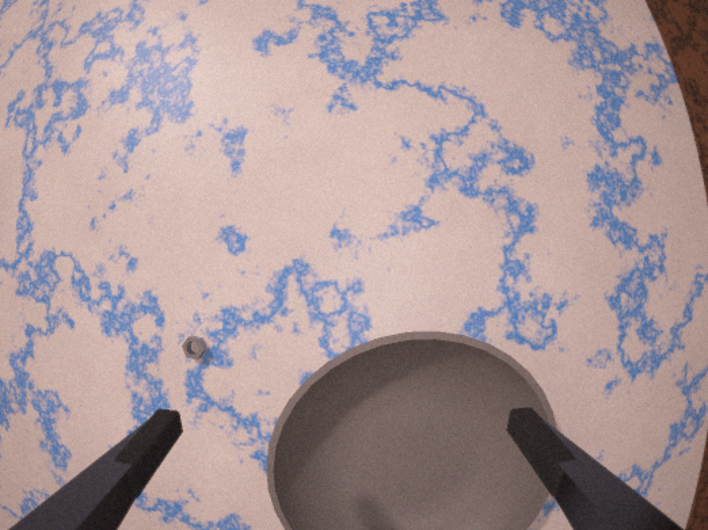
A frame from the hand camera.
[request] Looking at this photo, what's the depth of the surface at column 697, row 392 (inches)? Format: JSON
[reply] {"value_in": 6.4}
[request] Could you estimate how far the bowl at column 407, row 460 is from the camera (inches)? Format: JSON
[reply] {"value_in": 6.4}
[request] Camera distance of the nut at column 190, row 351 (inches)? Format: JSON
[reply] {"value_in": 6.6}
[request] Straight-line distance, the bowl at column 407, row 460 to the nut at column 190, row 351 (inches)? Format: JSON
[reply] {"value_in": 4.4}
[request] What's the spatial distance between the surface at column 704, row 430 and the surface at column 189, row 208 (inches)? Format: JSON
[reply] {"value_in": 12.6}
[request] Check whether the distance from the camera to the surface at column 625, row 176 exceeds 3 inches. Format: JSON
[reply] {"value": true}
